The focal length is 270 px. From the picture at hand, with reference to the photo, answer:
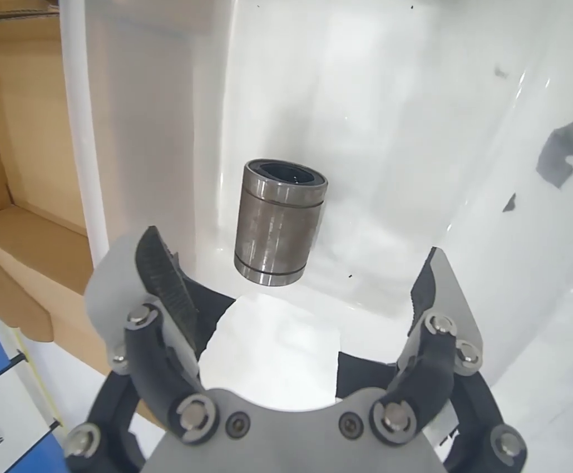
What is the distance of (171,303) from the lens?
9.0 centimetres

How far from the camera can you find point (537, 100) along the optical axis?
123mm

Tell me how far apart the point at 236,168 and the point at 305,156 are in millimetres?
55

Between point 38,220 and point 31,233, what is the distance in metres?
0.028

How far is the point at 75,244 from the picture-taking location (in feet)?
0.990

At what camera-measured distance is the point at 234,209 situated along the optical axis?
0.710ft

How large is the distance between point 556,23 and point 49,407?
16.253ft

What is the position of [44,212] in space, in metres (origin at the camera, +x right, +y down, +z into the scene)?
(-0.305, -0.030, 0.330)

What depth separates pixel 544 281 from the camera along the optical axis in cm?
15.2

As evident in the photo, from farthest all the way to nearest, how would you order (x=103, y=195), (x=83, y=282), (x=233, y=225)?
(x=83, y=282) > (x=233, y=225) > (x=103, y=195)

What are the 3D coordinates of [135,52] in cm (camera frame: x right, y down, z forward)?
(-6.7, -8.2, 11.6)

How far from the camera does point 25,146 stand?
294mm

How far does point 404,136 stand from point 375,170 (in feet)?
0.083

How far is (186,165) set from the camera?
16.9cm

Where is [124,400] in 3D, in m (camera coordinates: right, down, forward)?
(-0.047, 0.048, 0.076)

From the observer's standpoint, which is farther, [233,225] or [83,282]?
[83,282]

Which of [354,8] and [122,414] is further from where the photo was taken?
[354,8]

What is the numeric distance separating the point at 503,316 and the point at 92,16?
272 mm

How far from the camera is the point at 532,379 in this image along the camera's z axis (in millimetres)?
179

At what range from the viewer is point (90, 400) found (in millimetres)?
2450

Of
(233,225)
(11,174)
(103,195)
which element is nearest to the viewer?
(103,195)

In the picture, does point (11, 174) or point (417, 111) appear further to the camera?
point (11, 174)

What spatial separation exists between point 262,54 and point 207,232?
130 mm
